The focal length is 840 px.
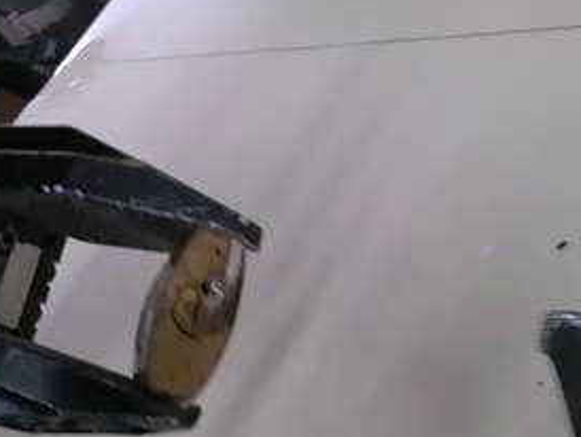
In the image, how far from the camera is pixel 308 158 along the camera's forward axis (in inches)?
15.19

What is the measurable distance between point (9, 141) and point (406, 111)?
23.0cm

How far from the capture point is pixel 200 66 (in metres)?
0.530

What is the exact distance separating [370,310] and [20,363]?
0.165m

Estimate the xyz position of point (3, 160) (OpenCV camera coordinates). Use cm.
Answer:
(-5.7, -1.2, 16.2)

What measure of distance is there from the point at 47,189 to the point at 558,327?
0.098 meters

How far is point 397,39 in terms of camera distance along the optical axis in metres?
0.409

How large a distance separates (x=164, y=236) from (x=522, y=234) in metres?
0.155

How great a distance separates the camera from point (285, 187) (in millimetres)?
380

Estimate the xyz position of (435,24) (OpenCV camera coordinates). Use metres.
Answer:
(0.062, -0.085, 0.399)

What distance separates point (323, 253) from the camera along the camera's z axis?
33.1 cm

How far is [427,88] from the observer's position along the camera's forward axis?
1.214ft

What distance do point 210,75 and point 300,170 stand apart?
15.6cm

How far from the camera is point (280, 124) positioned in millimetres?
421

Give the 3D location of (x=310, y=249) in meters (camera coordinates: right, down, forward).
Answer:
(0.007, 0.013, 0.337)

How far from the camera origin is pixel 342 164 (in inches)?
14.39

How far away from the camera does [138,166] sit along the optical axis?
157 millimetres
